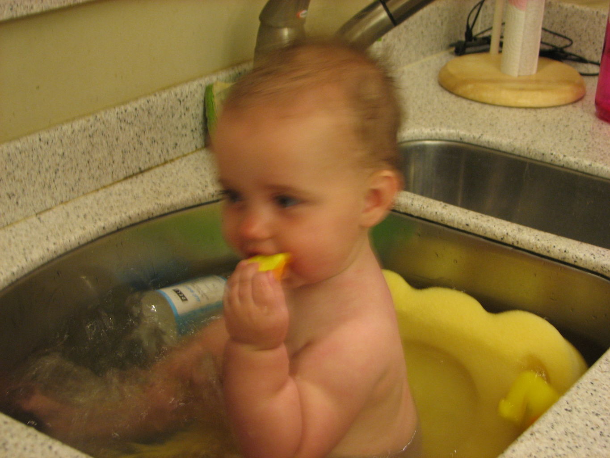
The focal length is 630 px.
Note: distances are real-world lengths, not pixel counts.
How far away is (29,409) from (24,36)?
470mm

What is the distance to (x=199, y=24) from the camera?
102 cm

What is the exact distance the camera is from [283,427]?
60 cm

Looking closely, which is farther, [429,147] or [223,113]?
[429,147]

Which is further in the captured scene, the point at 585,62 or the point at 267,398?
the point at 585,62

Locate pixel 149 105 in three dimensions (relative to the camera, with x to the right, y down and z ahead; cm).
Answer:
(-24, -19, 97)

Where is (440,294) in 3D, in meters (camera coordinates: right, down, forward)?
(0.20, 0.10, 0.92)

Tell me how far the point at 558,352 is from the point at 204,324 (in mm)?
469

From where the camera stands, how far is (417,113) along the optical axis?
47.1 inches

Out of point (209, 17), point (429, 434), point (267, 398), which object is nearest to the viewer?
point (267, 398)

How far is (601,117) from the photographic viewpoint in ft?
3.75

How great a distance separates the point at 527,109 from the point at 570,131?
0.39 ft

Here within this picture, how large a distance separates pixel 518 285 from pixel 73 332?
1.97ft

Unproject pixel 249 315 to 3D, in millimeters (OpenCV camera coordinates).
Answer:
(-51, 80, 580)

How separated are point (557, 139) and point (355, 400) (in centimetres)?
65

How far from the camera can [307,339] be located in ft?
2.30

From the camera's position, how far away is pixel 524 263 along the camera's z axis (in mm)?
839

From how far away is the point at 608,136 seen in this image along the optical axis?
3.54 feet

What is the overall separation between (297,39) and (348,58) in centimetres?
9

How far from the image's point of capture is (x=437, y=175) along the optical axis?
117 centimetres

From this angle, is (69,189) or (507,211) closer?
(69,189)

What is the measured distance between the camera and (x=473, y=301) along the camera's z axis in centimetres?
90

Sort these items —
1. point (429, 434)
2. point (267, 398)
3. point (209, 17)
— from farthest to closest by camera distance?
point (209, 17)
point (429, 434)
point (267, 398)
